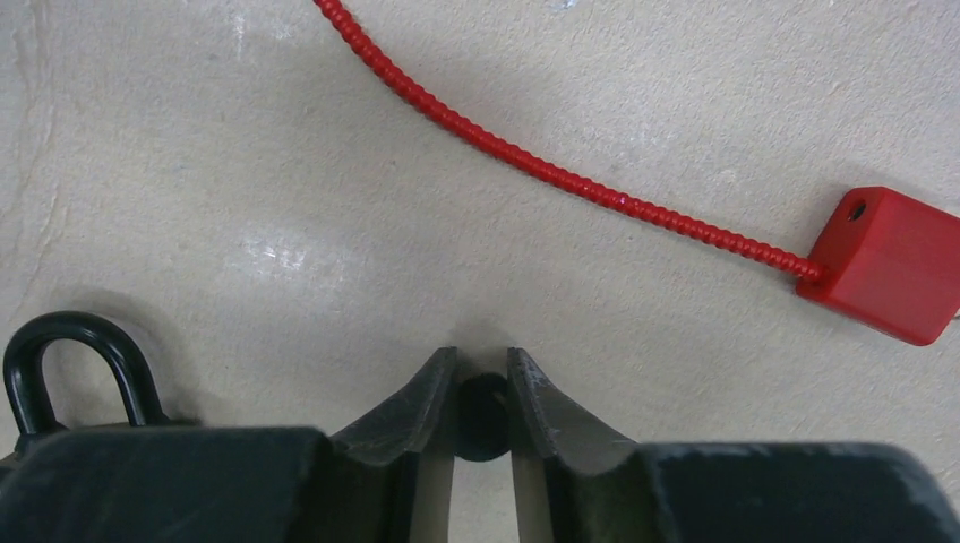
If the camera rolled a full turn around its lens axis, which side of the image would the black padlock located at x=82, y=327 be on, right or left?
Answer: left
If a tag for the gripper must sit beside it facing the red padlock located at x=888, y=243, should it go on the gripper's right or left side?
Answer: right
If the black padlock located at x=82, y=327 drifted to the right in the image, would it gain clearance from the red padlock located at x=888, y=243?
Answer: no
